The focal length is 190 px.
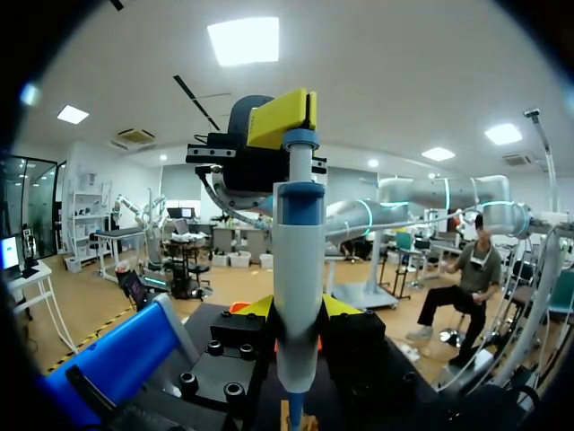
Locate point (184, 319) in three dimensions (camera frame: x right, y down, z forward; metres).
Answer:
(-1.193, 1.003, 1.593)

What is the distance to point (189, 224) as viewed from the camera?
15.733 ft

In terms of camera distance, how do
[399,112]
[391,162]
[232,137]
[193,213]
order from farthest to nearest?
[193,213] → [391,162] → [399,112] → [232,137]

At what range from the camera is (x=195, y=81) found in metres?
1.490

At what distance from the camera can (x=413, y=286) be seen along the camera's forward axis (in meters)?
2.752

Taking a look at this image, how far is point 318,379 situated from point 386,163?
17.126 ft

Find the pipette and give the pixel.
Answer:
(297, 269)

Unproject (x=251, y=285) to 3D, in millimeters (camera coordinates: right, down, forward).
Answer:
(-692, 929, 2793)

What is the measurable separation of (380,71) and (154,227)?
3.549 metres

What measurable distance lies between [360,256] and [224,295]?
3.497 m

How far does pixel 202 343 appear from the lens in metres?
0.434

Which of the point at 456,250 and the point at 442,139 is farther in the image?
the point at 442,139

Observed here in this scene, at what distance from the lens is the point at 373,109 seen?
7.105ft

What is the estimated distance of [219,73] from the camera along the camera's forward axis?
1.444 metres

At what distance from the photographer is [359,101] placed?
79.01 inches

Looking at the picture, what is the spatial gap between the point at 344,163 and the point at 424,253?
11.078 feet

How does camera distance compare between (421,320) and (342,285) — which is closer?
(421,320)

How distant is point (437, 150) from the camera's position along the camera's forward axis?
116.98 inches
